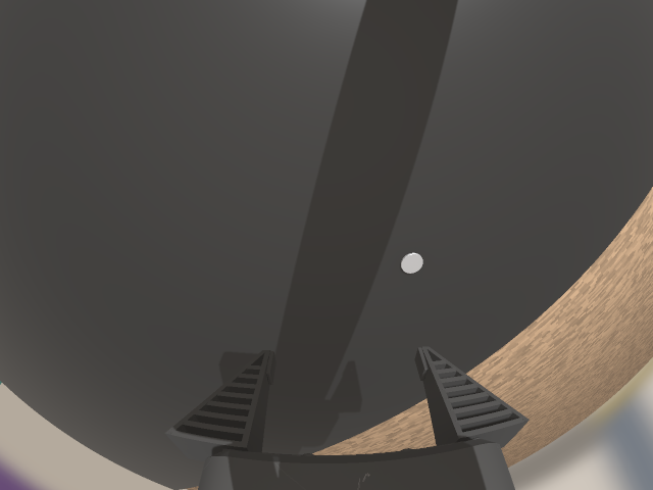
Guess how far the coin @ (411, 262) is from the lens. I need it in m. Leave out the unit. 0.228
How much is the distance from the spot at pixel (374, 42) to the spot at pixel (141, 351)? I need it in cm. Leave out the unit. 38.4
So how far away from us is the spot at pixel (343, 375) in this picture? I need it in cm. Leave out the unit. 29.8
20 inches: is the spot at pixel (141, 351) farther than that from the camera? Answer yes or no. no
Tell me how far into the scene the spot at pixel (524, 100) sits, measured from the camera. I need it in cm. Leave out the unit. 16.7
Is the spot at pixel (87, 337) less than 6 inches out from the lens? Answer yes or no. no
